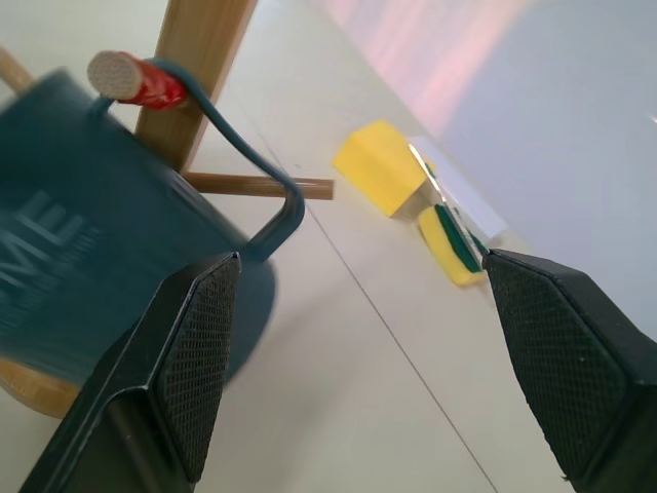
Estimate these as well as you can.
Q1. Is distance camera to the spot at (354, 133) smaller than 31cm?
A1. No.

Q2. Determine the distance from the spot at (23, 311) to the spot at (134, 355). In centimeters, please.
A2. From the spot at (23, 311) to the spot at (134, 355) it is 7.5cm.

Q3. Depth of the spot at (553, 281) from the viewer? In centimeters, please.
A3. From the lens, the spot at (553, 281) is about 7.3cm away.

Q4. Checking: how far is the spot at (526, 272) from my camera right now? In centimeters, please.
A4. The z-distance from the camera to the spot at (526, 272) is 8.2cm.

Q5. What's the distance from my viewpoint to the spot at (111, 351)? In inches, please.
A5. Looking through the camera, the spot at (111, 351) is about 2.4in away.

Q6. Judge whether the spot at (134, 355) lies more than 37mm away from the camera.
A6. Yes.

